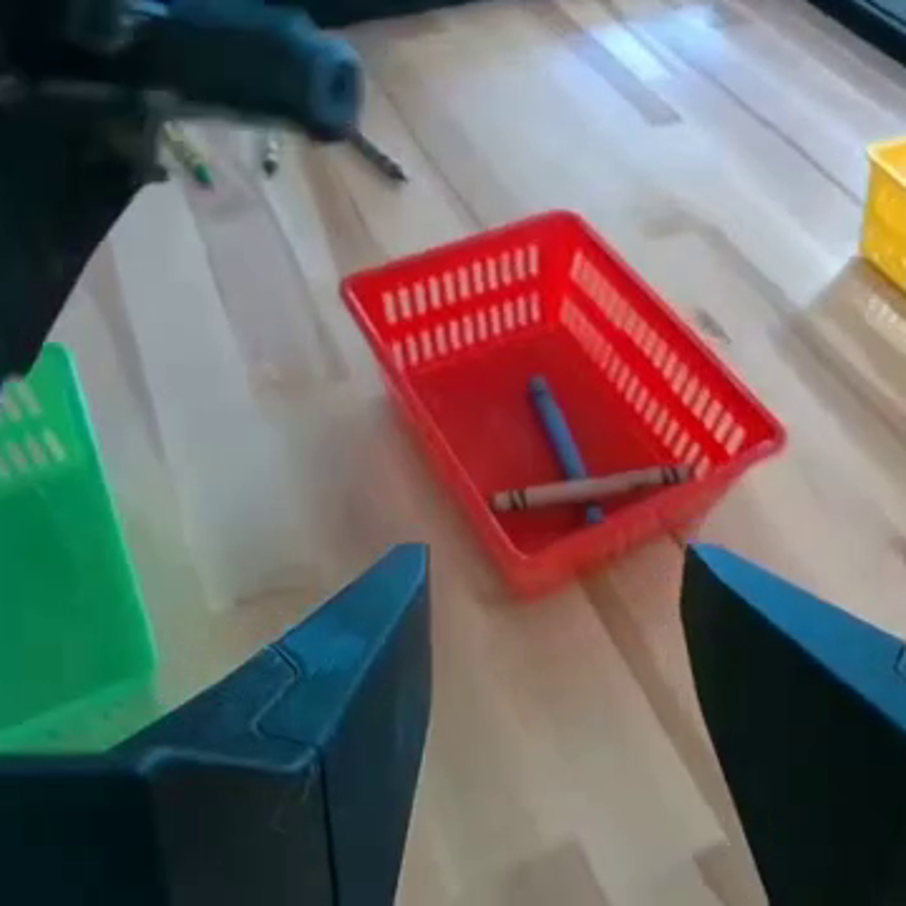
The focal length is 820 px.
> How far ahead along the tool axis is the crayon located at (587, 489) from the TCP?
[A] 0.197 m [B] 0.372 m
A
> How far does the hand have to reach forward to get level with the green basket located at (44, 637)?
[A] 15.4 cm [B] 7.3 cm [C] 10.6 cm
A
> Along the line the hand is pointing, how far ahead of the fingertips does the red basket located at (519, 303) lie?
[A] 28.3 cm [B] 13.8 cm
A
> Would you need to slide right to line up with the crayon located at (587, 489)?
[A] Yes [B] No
A
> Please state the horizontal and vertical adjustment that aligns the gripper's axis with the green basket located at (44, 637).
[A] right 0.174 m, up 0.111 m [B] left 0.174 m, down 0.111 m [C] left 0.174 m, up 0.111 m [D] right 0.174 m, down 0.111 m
B
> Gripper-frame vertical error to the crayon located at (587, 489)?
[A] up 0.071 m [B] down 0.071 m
B
